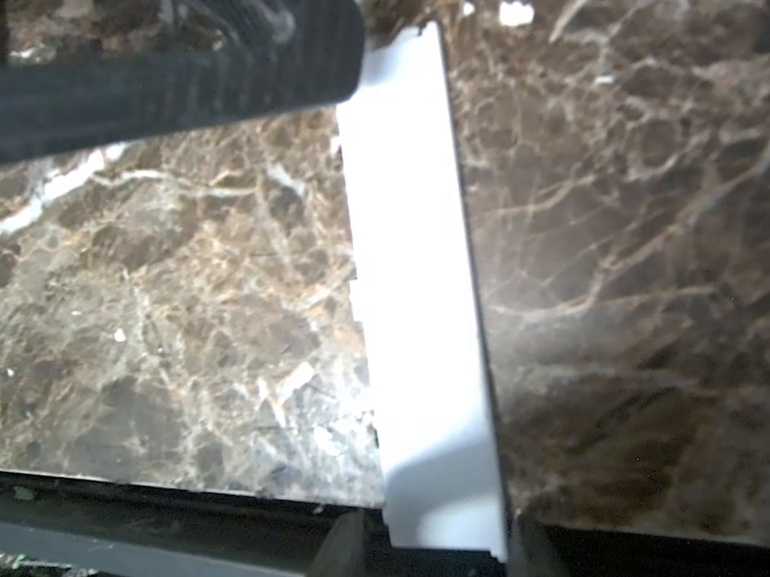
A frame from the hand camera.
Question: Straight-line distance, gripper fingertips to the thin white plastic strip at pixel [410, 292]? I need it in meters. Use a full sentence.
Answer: The separation between the fingertips and the thin white plastic strip at pixel [410, 292] measures 0.042 m.

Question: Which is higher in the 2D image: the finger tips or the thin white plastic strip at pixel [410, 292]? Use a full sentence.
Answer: In the 2D image, the thin white plastic strip at pixel [410, 292] appears higher than the finger tips.

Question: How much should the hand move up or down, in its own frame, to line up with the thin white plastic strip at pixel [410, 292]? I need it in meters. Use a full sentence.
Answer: The up/down offset of the thin white plastic strip at pixel [410, 292] from the tool axis, in the end effector's frame, is 0.033 m up.

